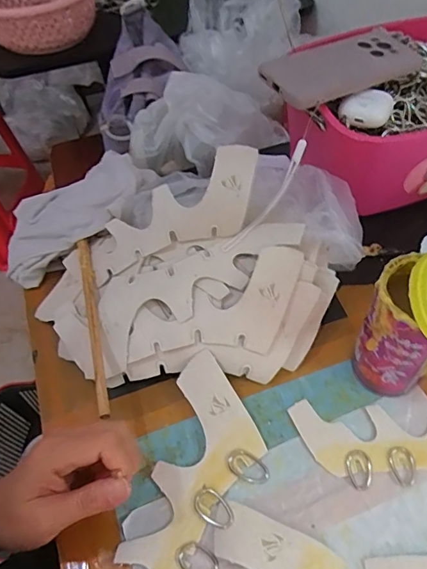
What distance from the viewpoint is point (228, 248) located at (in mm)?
422

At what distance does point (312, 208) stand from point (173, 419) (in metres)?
0.221

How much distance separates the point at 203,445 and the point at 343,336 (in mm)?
169

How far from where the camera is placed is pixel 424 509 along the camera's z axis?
12.70 inches

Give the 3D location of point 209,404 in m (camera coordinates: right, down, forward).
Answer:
(-0.003, 0.102, 0.373)

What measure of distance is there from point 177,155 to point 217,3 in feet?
1.308

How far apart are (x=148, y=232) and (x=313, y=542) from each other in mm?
297

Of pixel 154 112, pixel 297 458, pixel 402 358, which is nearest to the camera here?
pixel 402 358

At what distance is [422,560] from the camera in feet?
0.973

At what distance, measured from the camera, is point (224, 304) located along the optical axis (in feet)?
1.314

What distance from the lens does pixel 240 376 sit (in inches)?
15.49

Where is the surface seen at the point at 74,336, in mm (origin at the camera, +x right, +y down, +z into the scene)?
(-127, 48, 415)

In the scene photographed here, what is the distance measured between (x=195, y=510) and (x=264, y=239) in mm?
236

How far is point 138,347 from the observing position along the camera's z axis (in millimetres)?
398

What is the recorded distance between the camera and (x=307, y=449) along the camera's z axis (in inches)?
14.12

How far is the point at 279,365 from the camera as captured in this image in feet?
1.281

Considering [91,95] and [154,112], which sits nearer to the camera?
[154,112]

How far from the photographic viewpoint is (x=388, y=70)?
428mm

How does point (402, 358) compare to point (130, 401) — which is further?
point (130, 401)

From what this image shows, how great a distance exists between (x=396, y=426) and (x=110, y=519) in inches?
9.53

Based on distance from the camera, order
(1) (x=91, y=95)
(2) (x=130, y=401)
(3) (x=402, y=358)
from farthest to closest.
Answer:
1. (1) (x=91, y=95)
2. (2) (x=130, y=401)
3. (3) (x=402, y=358)

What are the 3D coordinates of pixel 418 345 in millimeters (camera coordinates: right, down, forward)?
(146, 43, 303)

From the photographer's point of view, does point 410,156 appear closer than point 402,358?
No
